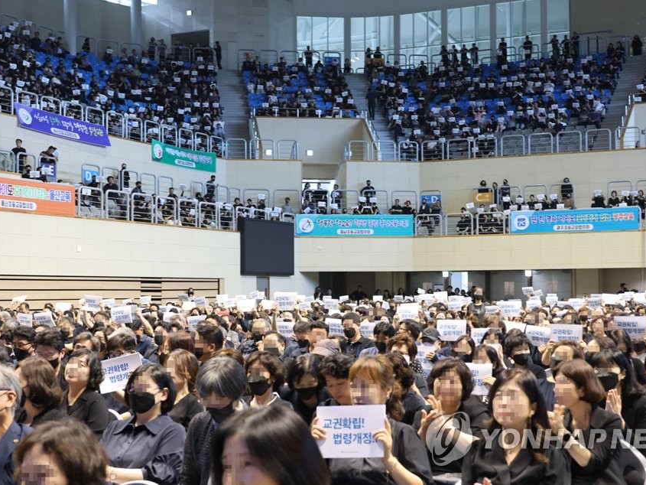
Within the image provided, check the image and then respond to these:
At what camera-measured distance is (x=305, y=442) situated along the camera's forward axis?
7.61ft

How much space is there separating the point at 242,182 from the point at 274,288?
5.65 meters

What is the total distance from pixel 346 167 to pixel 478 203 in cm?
591

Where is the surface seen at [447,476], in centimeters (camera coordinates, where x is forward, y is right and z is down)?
(530, 81, 151)

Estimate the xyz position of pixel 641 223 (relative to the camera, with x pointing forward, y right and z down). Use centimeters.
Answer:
(3068, 1187, -70)

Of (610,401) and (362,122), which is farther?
(362,122)

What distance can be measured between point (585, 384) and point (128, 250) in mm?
22958

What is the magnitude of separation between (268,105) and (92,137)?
34.4ft

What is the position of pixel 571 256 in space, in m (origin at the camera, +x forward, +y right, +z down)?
(31.71, 9.59, 0.55)

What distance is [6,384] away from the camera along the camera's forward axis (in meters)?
4.48

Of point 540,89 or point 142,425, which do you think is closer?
point 142,425

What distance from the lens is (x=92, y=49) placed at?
40172 mm

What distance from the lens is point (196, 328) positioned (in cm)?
923

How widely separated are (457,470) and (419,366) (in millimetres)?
2479

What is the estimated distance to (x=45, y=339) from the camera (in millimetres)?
8004

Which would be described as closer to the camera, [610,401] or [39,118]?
[610,401]

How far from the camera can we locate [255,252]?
31.1 m

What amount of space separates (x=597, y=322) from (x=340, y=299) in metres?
11.1

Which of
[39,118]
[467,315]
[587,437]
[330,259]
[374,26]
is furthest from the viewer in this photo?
[374,26]

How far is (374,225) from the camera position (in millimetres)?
32759

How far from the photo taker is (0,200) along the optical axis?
2238 centimetres

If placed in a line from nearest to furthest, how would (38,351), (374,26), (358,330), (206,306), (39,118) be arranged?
(38,351) < (358,330) < (206,306) < (39,118) < (374,26)

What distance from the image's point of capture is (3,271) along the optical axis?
76.0 ft
